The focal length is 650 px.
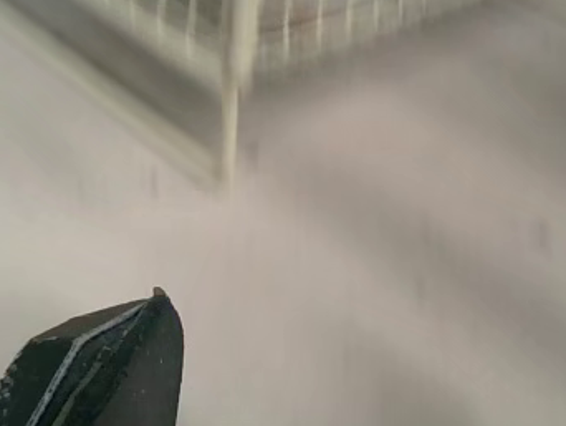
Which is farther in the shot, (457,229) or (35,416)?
(457,229)

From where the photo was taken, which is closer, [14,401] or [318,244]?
[14,401]

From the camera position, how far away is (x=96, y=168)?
183 mm

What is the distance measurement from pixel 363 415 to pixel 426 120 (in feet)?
0.406

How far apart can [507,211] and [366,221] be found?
45mm

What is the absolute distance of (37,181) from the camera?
0.175 meters

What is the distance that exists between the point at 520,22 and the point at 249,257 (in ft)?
0.661

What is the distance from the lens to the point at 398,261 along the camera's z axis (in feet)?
0.550

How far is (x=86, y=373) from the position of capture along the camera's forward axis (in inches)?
2.77

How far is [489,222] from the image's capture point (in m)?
0.185

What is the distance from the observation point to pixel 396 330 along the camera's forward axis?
0.486ft

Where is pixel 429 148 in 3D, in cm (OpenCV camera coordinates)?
(4.8, -2.1, 21.2)

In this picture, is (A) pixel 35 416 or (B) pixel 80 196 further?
(B) pixel 80 196

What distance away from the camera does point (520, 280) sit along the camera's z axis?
0.544ft

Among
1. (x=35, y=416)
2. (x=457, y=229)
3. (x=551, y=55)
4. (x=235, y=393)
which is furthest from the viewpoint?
(x=551, y=55)

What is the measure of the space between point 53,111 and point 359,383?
123 mm

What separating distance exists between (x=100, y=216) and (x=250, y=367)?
5.9 centimetres

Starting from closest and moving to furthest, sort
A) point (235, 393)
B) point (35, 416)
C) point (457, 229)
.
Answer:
point (35, 416) → point (235, 393) → point (457, 229)

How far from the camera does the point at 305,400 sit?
13.1 centimetres

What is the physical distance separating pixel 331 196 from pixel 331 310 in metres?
0.044

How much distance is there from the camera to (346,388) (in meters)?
0.135

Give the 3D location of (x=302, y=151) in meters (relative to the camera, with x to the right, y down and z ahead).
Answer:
(0.006, -0.018, 0.201)

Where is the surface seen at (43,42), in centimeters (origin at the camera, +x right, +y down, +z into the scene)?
(-7.8, -5.6, 22.7)
